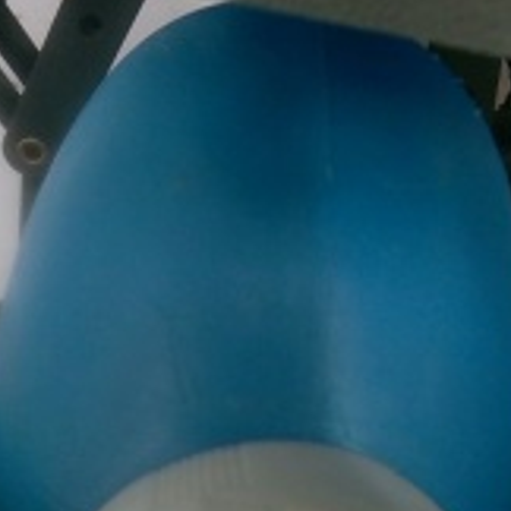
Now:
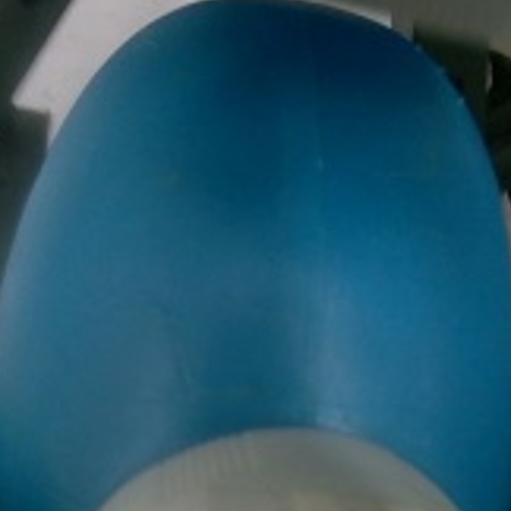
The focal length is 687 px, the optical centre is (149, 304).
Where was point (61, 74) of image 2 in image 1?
hidden
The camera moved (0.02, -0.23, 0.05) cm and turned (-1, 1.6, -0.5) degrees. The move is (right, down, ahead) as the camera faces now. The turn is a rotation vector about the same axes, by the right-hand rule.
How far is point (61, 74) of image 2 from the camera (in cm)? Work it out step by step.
Match in image 1: hidden, so can't triangulate
Estimated depth ≈ 30.0 cm
